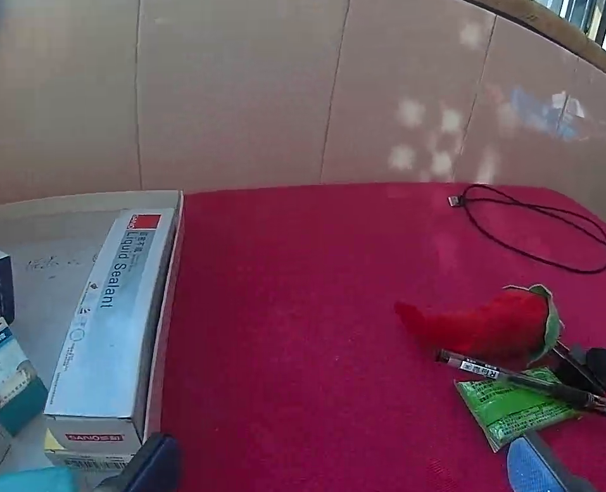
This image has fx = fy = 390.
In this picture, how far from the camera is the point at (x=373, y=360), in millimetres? 236 mm.
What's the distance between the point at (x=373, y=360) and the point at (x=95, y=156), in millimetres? 319 mm.
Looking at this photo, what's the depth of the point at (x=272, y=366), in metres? 0.226 m.
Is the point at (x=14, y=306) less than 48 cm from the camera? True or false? True.
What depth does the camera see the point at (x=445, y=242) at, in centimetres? 36.7 cm.
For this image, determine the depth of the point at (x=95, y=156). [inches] 13.5 in.
